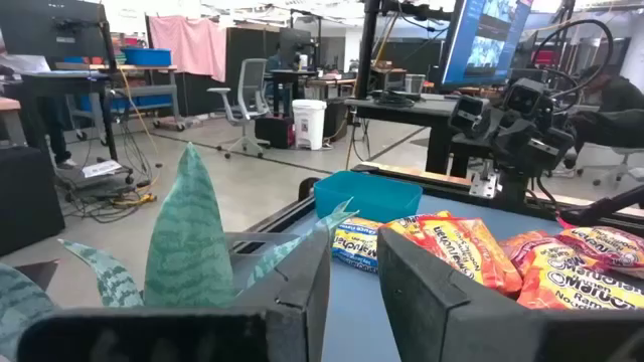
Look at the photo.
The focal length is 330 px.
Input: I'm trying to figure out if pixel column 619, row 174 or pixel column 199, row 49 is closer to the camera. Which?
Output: Pixel column 619, row 174.
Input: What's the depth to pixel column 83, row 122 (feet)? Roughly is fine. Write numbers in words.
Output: Thirteen feet.
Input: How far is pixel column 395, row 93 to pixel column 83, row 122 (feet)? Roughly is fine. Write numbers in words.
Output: Fourteen feet.
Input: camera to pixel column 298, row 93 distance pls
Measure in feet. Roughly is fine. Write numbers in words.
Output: Sixteen feet.
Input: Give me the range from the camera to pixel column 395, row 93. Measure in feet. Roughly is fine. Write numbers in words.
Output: Four feet.
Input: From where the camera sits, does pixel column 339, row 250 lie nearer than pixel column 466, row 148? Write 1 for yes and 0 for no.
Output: 1
